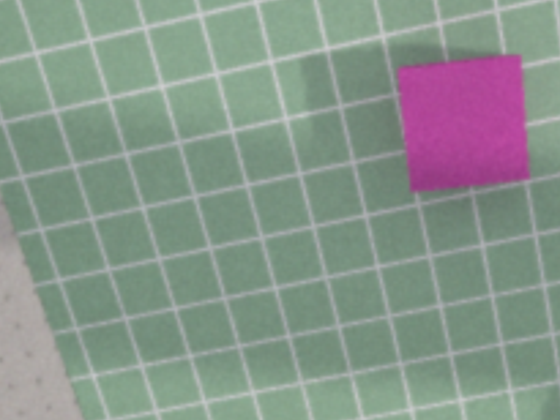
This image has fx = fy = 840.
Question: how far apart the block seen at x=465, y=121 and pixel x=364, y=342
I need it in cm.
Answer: 10.3 cm

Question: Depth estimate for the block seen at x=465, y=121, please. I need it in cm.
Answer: 26.6 cm

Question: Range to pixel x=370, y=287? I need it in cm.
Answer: 32.1 cm

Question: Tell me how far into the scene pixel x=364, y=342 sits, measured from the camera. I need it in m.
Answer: 0.326 m

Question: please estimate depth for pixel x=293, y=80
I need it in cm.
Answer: 31.2 cm

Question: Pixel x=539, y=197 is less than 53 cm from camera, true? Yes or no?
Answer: Yes

